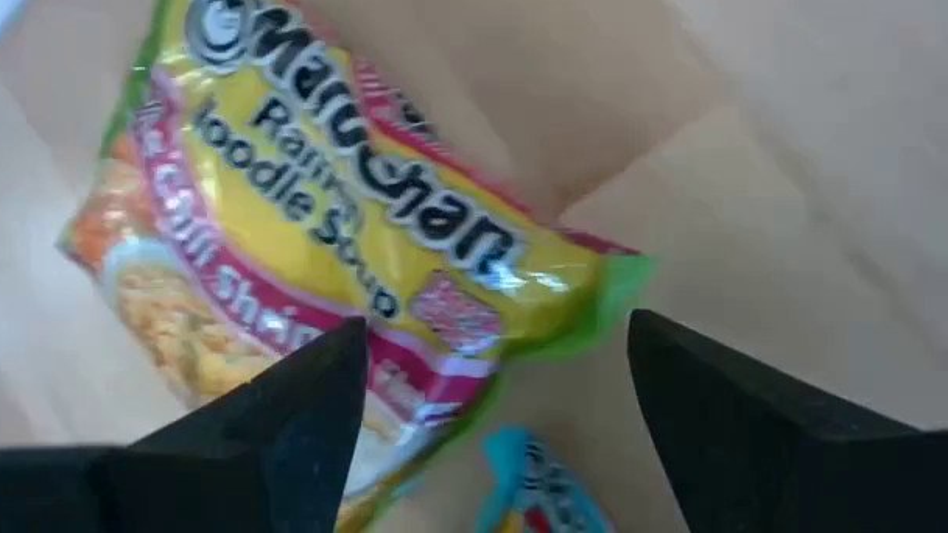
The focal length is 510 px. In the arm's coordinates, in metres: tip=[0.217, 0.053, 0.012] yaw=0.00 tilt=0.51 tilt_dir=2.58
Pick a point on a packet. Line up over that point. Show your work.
Packet: at (285, 214)
Spot straight below the gripper: (497, 337)
Gap right in the image: about -0.044 m
Gap up in the image: about 0.026 m
Image right, in the arm's axes = (cos(yaw), sin(yaw)) = (cos(0.00), sin(0.00)) = (1.000, 0.000)
Image up, in the arm's axes = (-sin(yaw), cos(yaw)) = (0.000, 1.000)
Move = gap right * image right + gap up * image up = -0.044 * (1.000, 0.000) + 0.026 * (0.000, 1.000) = (-0.044, 0.026) m
New position = tip + move = (0.217, 0.053) + (-0.044, 0.026) = (0.173, 0.079) m
Distance to move = sqrt((-0.044)^2 + 0.026^2) = 0.051 m
Lined up already (within 0.02 m)? 0.051 >= 0.02, so no
